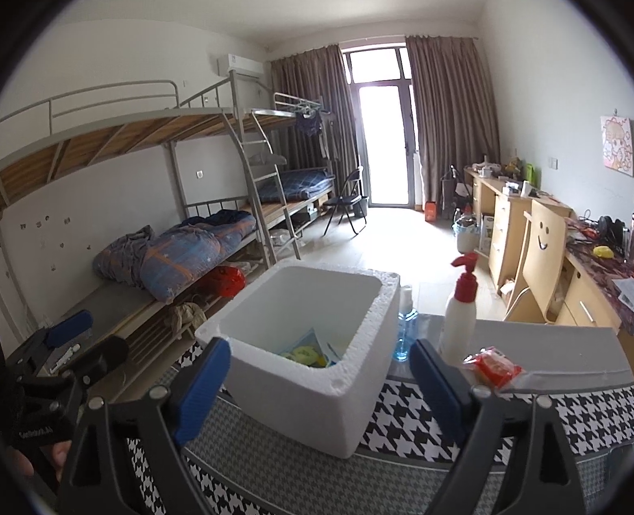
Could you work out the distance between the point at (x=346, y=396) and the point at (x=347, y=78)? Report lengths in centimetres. 403.4 cm
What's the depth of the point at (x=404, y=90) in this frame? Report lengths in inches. 114.3 in
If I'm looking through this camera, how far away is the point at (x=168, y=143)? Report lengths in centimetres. 207.5 cm
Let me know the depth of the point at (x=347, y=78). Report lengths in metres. 3.026 m
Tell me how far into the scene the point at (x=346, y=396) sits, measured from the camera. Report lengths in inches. 6.1 in
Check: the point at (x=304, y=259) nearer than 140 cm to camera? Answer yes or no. no
